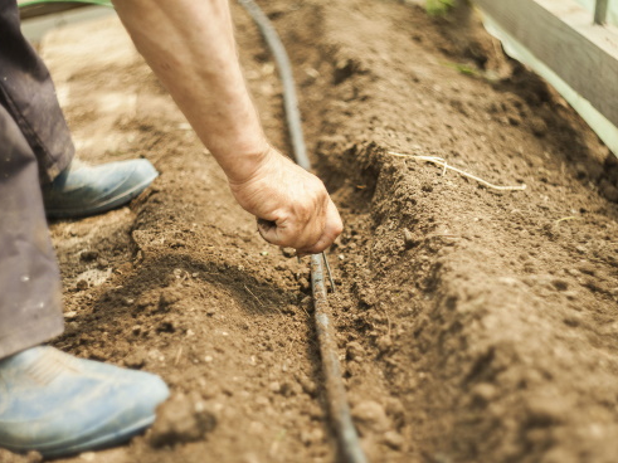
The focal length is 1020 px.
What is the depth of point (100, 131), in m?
1.502
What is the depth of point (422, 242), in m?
1.101
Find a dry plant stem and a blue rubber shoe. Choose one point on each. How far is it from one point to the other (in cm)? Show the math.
Dry plant stem: at (460, 171), depth: about 123.1 cm
Blue rubber shoe: at (96, 188), depth: about 131.2 cm
Difference across the image: about 45.8 cm
Depth difference = 131.2 - 123.1 = 8.1 cm
Straight-line distance = sqrt(difference across the image^2 + depth difference^2) = sqrt(45.8^2 + 8.1^2) = 46.5 cm
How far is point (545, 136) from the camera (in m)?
1.386
